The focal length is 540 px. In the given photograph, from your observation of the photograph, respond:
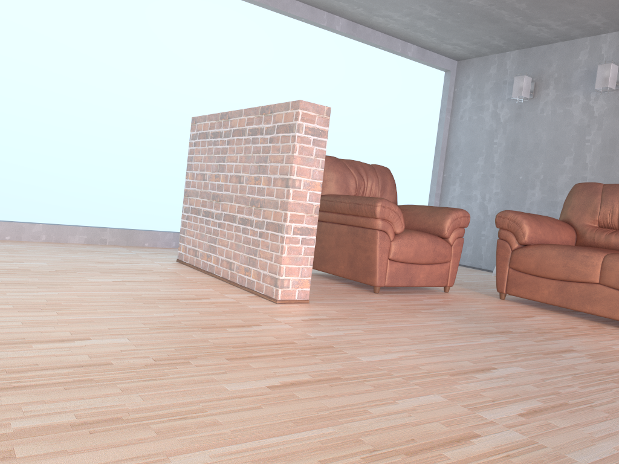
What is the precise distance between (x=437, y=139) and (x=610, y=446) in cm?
557

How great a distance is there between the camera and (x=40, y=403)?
4.15 feet

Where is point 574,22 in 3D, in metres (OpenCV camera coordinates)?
(2.45, -1.93, 4.95)

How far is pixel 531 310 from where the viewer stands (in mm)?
3568

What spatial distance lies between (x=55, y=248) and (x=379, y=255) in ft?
7.70

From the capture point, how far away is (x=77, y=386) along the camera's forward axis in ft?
4.55

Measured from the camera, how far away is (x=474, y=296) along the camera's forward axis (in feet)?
12.8

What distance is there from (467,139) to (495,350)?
4497 mm

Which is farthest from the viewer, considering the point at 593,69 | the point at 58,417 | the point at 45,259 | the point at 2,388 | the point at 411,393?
the point at 593,69

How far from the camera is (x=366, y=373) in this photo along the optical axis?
5.85 feet

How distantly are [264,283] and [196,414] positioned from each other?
5.29 feet

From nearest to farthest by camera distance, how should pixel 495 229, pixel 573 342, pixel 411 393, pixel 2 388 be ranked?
pixel 2 388, pixel 411 393, pixel 573 342, pixel 495 229

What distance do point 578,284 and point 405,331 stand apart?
1.61 metres

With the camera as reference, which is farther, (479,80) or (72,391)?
(479,80)

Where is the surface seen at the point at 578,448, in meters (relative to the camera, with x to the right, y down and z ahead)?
(0.68, 0.55, 1.36)

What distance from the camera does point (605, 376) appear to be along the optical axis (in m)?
2.11

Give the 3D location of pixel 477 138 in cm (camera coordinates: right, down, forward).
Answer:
(197, -110, 626)

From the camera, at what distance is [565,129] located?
540 cm

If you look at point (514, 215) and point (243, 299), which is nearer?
point (243, 299)

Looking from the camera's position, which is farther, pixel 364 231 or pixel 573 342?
pixel 364 231

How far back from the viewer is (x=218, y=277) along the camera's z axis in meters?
3.36

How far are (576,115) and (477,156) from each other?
1.20 m

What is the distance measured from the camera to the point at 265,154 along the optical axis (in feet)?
9.80
